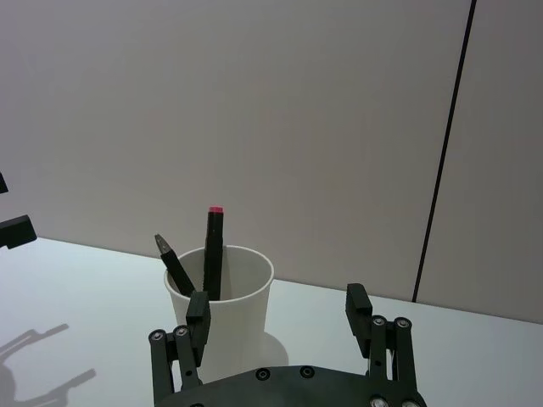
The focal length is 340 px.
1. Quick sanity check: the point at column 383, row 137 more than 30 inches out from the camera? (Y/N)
N
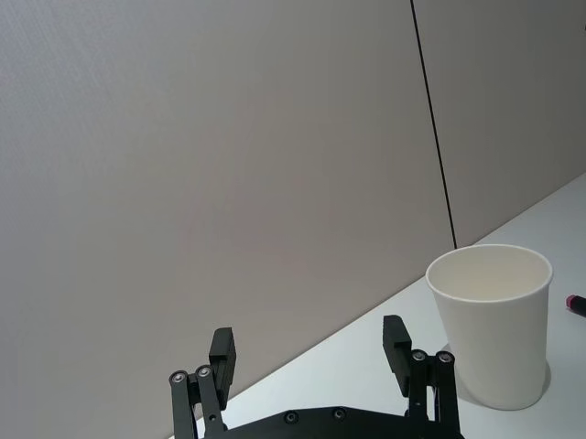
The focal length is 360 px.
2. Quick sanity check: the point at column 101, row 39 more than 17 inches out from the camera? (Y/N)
N
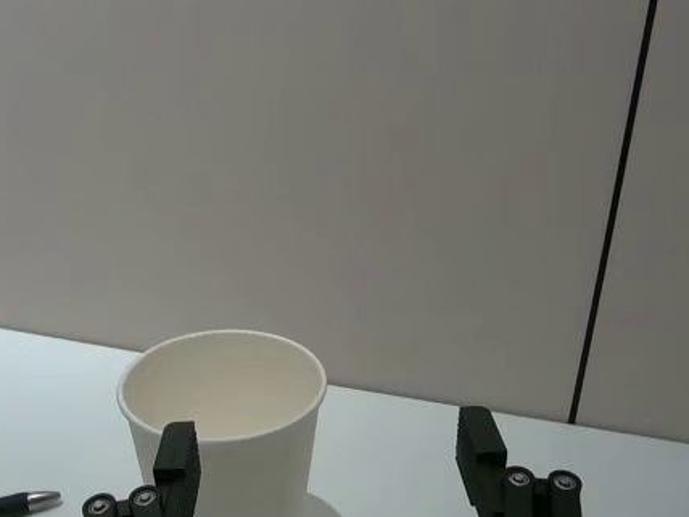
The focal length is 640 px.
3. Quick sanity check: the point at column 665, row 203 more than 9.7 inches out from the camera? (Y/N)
Y
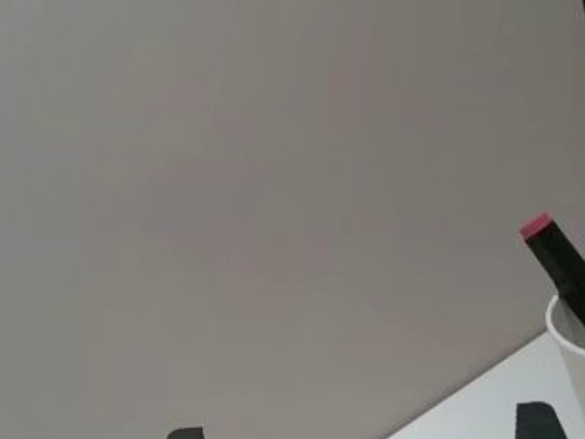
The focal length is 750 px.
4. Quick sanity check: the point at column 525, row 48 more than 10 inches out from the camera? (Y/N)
Y
